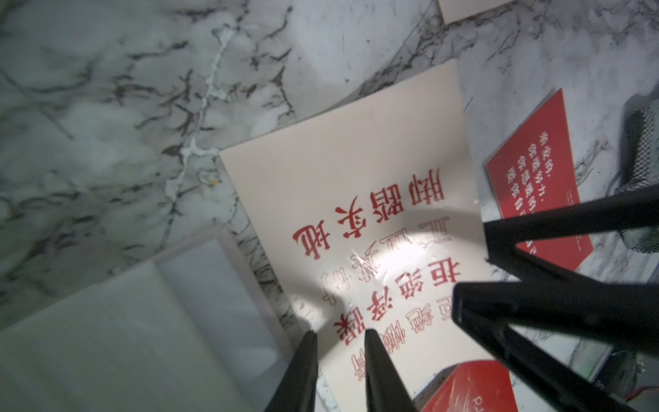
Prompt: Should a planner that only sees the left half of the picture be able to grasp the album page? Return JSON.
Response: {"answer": "yes"}

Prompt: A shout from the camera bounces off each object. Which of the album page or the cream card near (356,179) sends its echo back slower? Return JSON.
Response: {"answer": "the cream card"}

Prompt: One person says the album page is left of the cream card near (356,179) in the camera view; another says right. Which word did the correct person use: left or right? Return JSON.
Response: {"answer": "left"}

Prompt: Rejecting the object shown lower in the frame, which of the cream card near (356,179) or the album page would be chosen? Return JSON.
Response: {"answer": "the cream card"}

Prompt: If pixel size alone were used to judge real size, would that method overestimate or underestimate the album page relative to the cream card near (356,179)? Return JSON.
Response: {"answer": "overestimate"}

